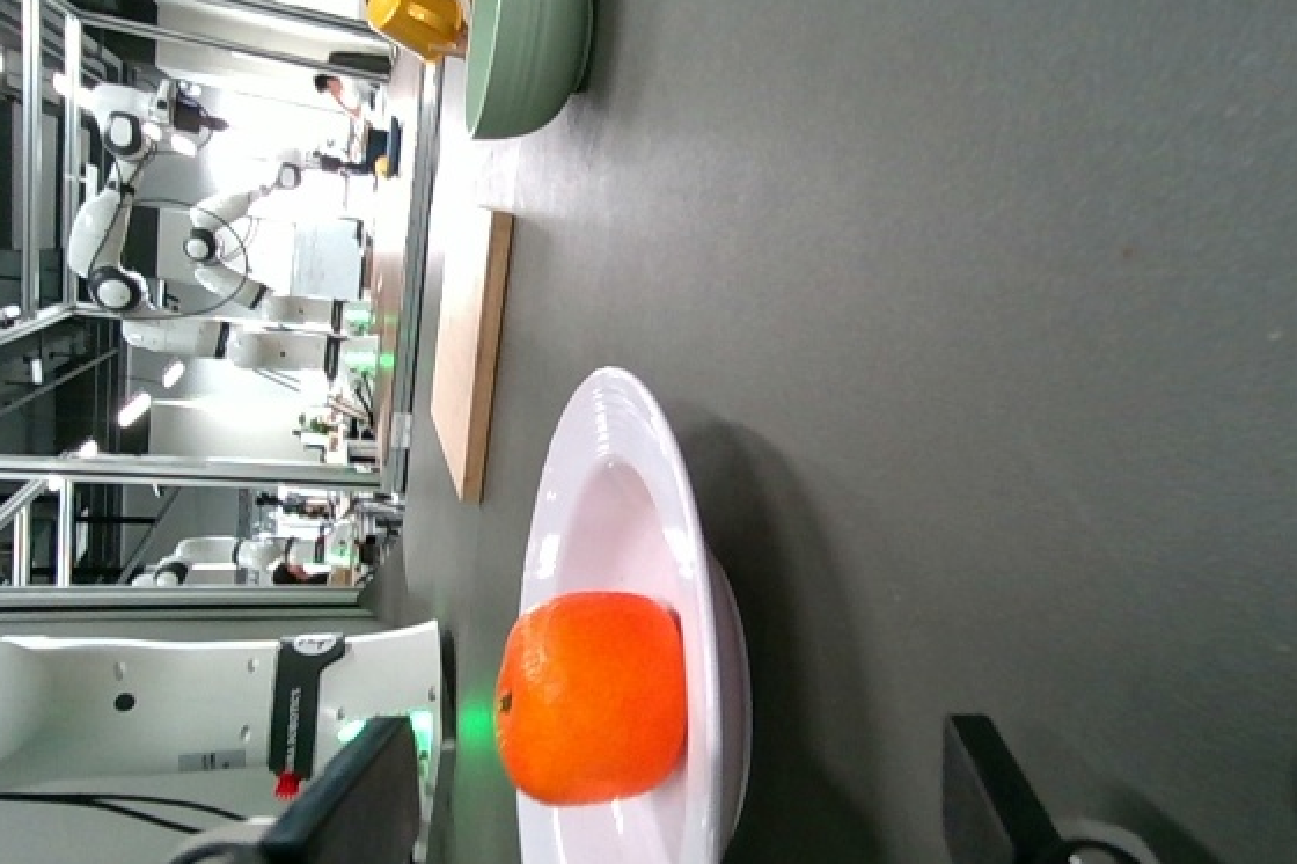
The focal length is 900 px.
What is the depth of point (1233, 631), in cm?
12.5
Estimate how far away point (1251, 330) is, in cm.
12.6
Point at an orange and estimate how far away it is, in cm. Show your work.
Position in the image: (589, 698)
Endpoints: (590, 591), (590, 802)
Size in the image = 802 − 591 = 211 px
Real size ≈ 6.4 cm
Depth = focal length × real size ÷ size in the image = 900 × 6.4 ÷ 211 = 27.3 cm
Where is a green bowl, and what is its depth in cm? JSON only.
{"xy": [533, 5], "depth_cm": 46.3}
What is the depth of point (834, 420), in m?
0.229
